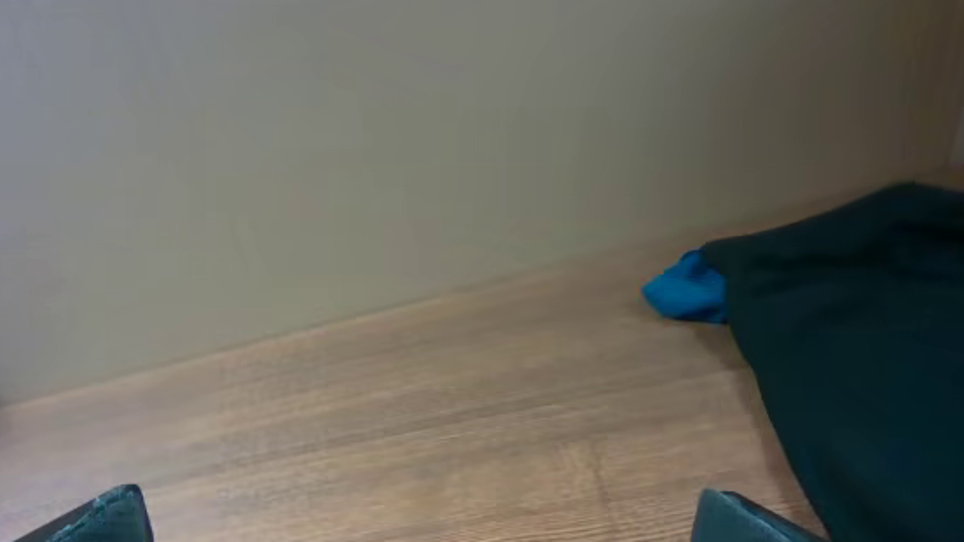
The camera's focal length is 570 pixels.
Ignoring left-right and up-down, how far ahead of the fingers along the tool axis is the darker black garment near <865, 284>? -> 28.9 centimetres
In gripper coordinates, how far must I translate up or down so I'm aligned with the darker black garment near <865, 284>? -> 7.4 centimetres down
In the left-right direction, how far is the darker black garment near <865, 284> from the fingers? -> 29.4 centimetres to the right
